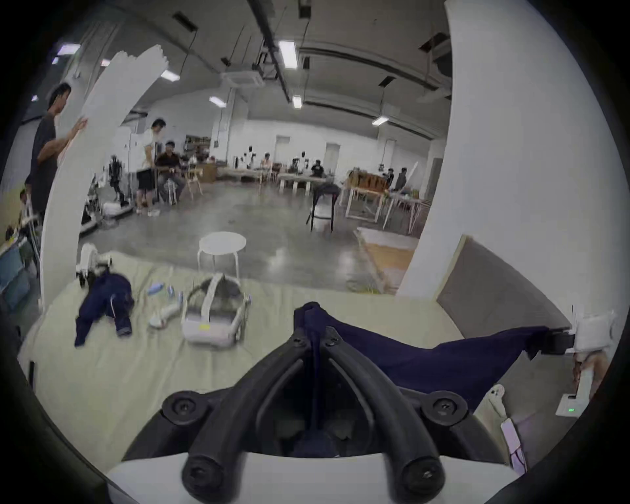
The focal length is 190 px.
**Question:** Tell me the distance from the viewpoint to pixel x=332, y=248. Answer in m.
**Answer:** Approx. 2.47 meters

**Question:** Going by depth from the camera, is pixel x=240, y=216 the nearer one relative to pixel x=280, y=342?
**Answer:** No

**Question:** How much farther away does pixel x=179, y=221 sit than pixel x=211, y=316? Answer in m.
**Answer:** Approx. 2.01 meters

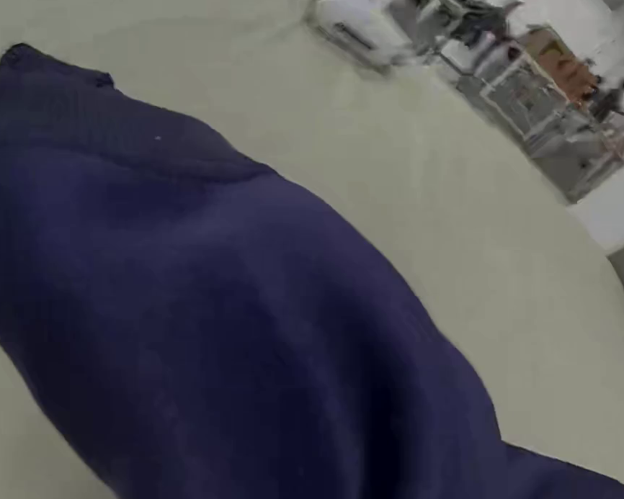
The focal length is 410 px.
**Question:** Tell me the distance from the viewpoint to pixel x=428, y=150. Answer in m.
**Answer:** Approx. 0.64 meters

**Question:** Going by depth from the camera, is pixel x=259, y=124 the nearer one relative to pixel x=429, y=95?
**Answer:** Yes

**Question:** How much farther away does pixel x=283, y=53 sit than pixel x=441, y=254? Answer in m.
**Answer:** Approx. 0.12 meters

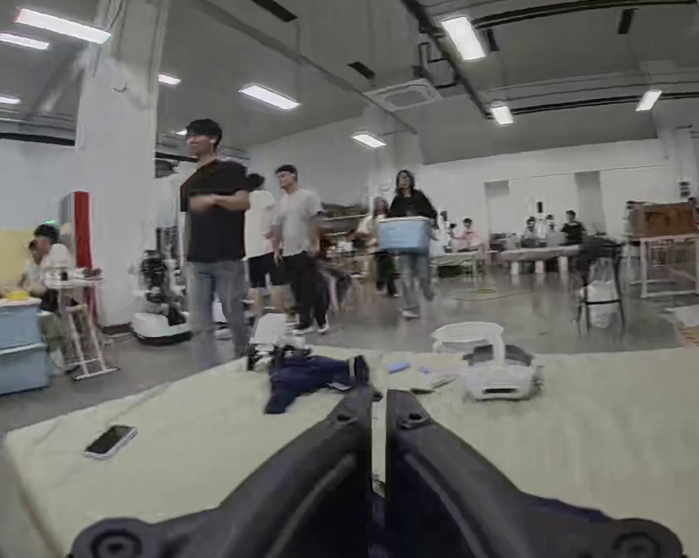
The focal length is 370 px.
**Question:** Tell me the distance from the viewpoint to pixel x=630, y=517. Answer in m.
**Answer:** Approx. 0.34 meters

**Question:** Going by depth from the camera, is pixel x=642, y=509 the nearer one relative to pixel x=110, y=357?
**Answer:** Yes

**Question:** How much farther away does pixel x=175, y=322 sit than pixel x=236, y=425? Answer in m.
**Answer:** Approx. 2.75 meters

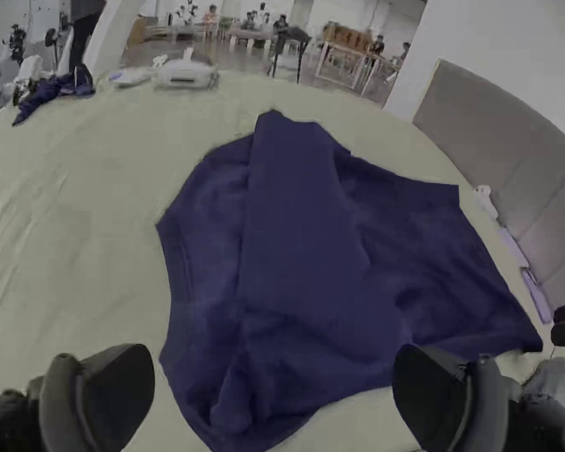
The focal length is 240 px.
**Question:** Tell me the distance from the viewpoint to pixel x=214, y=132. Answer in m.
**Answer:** Approx. 0.44 meters

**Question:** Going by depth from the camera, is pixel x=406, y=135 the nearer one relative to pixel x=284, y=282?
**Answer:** No

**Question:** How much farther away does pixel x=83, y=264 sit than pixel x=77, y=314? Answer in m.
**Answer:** Approx. 0.04 meters

